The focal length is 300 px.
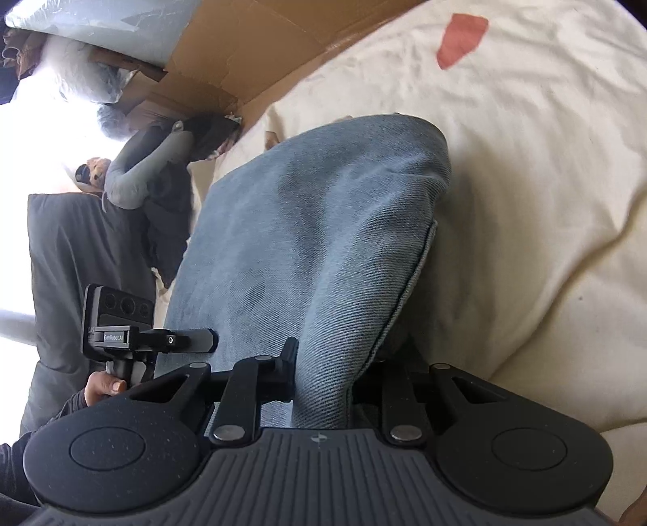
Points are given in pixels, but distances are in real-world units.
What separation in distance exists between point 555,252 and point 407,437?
0.427ft

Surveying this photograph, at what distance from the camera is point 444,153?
0.124m

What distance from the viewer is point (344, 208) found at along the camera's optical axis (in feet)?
0.444

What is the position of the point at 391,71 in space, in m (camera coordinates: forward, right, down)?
(0.244, 0.071, -0.201)

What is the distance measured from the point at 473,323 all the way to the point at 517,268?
40 mm

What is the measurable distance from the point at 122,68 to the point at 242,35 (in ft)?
1.160

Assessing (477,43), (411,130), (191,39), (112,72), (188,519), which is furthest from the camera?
(112,72)

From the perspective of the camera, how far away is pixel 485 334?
14.4 cm

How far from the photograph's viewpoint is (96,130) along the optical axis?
1.959 ft

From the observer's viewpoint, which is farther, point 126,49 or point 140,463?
point 126,49

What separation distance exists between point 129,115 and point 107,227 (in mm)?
309

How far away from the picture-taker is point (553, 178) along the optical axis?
0.413ft

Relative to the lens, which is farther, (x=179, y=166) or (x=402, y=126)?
(x=179, y=166)

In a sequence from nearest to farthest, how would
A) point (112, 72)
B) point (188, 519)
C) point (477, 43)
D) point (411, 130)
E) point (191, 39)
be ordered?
point (188, 519) < point (411, 130) < point (477, 43) < point (191, 39) < point (112, 72)

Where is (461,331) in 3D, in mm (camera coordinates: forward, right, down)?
(156, 80, 32)

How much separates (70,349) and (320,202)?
844 mm

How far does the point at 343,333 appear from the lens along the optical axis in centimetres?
10.0

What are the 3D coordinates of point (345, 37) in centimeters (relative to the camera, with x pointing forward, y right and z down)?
(34.7, 3.8, -35.4)

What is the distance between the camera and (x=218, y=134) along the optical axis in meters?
0.585

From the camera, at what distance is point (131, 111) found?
1.959ft

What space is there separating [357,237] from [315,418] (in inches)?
2.65

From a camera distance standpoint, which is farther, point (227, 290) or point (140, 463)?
point (227, 290)

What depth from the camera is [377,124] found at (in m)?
0.137
